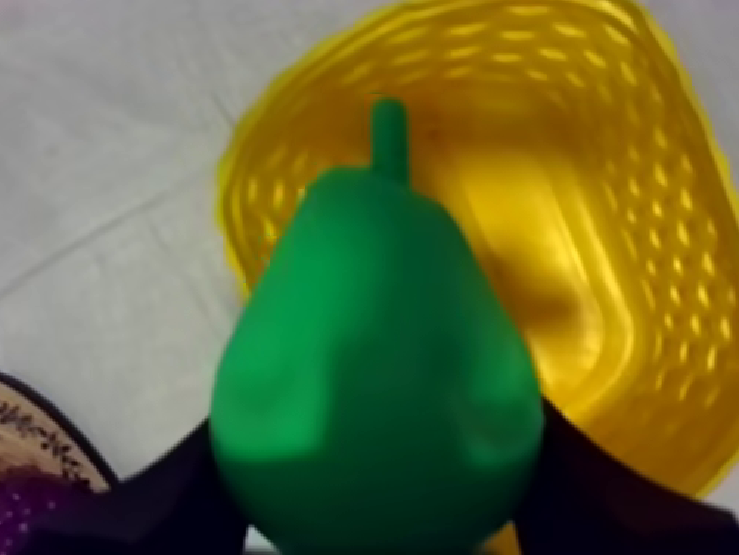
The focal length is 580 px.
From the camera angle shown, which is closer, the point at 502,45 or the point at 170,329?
the point at 502,45

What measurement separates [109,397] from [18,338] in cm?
8.3

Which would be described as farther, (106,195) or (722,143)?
(106,195)

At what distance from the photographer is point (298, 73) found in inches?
7.43

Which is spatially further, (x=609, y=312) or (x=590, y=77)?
(x=609, y=312)

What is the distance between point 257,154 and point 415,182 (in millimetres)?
105

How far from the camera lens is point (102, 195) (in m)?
0.318

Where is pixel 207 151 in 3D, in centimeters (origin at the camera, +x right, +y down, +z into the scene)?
(-9.1, -7.0, 30.7)

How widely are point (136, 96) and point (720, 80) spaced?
1.116ft

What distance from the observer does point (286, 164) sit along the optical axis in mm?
228

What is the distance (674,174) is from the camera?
0.706 feet

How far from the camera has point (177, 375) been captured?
31.5cm

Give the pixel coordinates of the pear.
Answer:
(379, 385)

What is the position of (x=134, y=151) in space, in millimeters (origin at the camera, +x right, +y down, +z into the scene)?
(-139, -74, 313)

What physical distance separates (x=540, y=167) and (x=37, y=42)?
337mm

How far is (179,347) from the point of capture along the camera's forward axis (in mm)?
314

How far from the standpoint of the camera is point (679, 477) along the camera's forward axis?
0.630 feet

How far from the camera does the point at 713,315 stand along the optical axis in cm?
21.6
